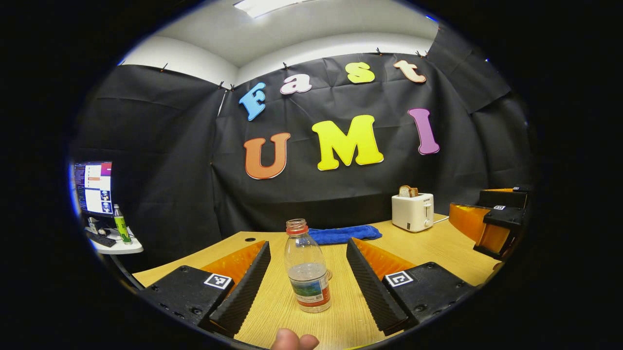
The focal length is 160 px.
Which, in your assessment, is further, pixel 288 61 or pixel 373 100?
pixel 288 61

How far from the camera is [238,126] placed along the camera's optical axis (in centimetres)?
91.9

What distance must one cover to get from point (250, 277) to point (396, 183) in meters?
0.73

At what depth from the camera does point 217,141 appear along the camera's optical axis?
3.013 ft

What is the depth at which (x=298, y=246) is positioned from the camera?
0.550 ft

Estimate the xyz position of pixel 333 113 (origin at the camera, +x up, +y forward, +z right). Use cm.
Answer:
(39.5, 75.5, 12.3)

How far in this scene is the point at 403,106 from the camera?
0.68 meters

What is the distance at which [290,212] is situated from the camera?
2.388 feet

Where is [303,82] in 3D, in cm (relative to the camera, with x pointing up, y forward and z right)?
(72.6, 85.9, -4.4)

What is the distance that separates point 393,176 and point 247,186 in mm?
746

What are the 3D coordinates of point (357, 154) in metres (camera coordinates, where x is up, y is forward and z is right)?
(0.129, 0.701, 0.218)

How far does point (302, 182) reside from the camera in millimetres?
731

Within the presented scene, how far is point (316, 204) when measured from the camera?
2.303 feet

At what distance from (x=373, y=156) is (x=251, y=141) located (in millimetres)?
684

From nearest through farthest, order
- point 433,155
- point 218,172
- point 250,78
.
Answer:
point 433,155
point 218,172
point 250,78

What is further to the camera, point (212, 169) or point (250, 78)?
point (250, 78)

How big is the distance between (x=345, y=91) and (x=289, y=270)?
963mm

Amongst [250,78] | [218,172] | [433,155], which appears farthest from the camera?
[250,78]

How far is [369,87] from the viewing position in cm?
72.8

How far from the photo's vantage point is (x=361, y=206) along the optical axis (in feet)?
2.21

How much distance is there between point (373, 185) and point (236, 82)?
1628 mm

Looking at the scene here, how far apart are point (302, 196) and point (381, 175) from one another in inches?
15.22

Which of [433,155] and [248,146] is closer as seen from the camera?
[433,155]
